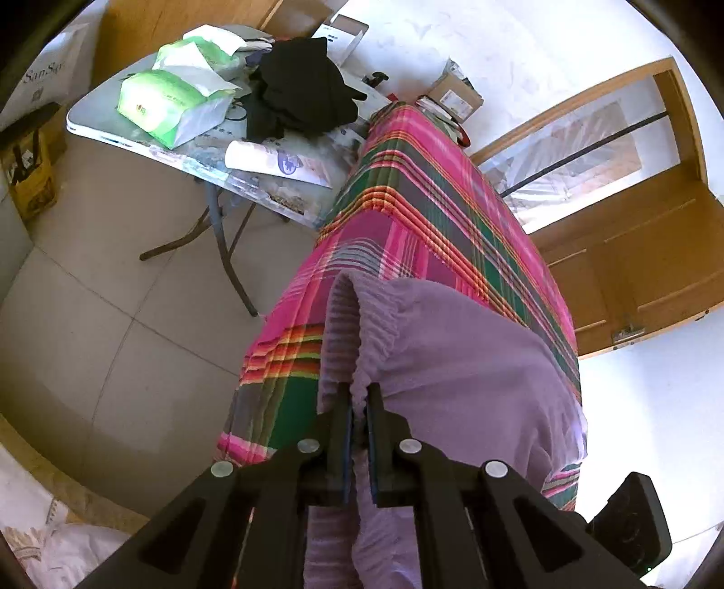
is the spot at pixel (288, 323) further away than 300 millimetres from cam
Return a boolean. False
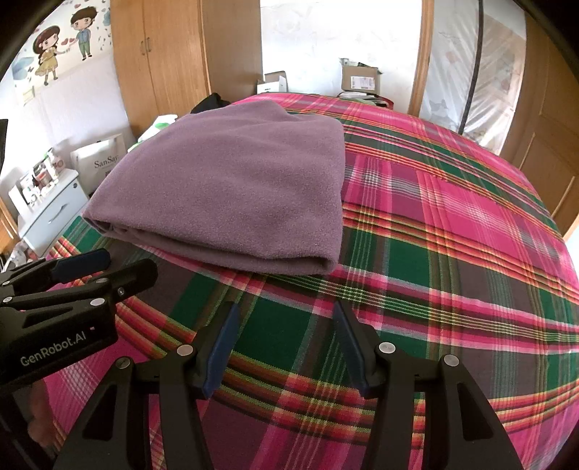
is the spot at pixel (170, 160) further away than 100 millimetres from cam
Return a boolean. True
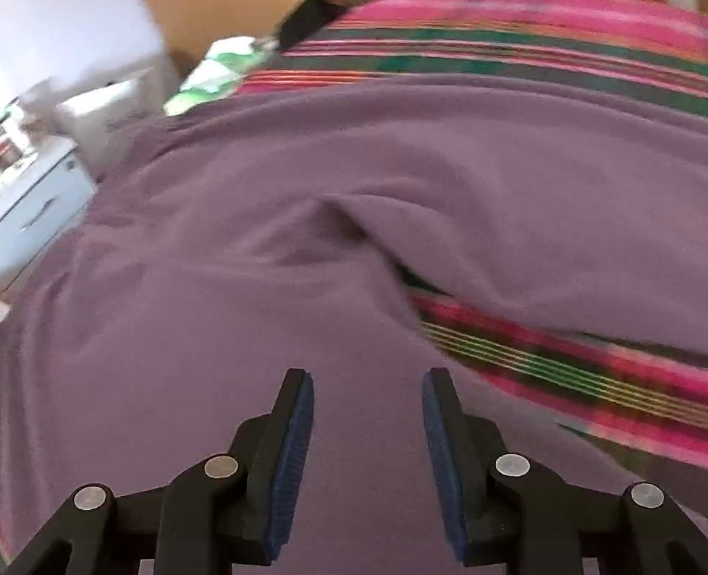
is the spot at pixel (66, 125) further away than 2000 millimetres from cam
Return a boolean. False
